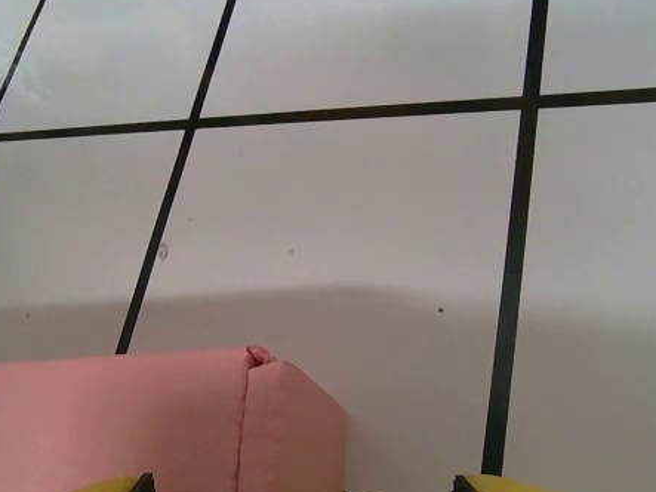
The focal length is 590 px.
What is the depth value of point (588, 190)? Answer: 13.4 cm.
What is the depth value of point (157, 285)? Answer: 16.3 cm.
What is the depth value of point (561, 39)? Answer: 15.4 cm.
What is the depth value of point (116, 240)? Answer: 17.6 cm.
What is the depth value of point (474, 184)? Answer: 14.4 cm.
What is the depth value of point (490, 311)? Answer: 13.0 cm.
